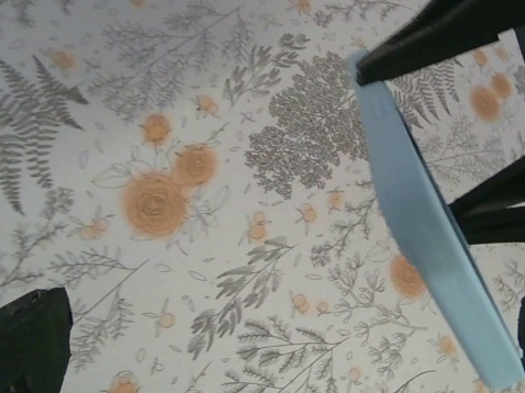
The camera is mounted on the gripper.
1. I need to line up with the light-blue case at pixel <415, 209>. How far sideways?
Right: 1.2 inches
2. Let me know the depth of the light-blue case at pixel <415, 209>.
4.7 inches
3. In the gripper's own frame, what's the up/down move from the current aim to the light-blue case at pixel <415, 209>?
Up: 0.2 inches
